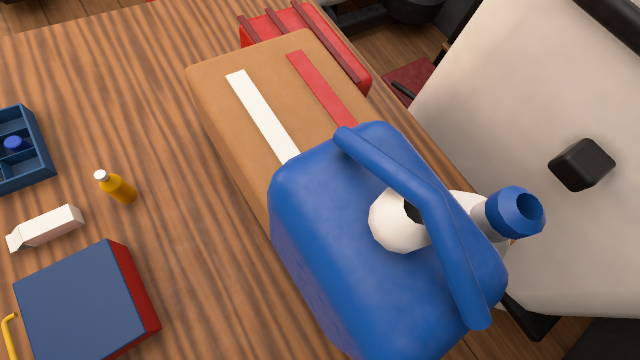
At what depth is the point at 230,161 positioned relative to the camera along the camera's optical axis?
0.858 metres

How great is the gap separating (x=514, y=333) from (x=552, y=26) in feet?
5.991

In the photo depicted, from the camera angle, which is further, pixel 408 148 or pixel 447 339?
pixel 408 148

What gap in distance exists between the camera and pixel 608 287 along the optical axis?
3.435ft

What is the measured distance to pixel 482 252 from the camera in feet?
1.792

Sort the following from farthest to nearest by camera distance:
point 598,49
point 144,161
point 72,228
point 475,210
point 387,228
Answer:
point 144,161 > point 72,228 > point 598,49 > point 475,210 > point 387,228

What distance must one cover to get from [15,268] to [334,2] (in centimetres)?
230.5

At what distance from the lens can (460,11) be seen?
2.646 m

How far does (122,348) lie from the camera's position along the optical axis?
0.717 metres

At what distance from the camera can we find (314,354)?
0.870m

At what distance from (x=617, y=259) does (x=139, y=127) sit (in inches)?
69.12

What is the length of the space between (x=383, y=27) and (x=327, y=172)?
2740 millimetres

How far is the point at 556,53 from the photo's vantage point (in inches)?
33.75

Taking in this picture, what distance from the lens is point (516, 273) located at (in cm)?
138.3

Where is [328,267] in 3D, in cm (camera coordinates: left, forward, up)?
(-1.5, 51.3, -15.7)

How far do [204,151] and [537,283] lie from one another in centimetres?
155.4

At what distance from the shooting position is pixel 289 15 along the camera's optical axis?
1.175 m

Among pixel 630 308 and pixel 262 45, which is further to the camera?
pixel 630 308

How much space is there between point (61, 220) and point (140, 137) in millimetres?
361

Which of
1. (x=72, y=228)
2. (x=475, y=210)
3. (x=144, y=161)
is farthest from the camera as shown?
(x=144, y=161)

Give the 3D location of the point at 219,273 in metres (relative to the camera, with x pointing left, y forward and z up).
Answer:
(0.322, 0.918, -0.299)

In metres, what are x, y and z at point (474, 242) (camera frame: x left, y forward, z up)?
(-0.297, 0.552, -0.120)

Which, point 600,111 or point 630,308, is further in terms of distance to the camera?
point 630,308
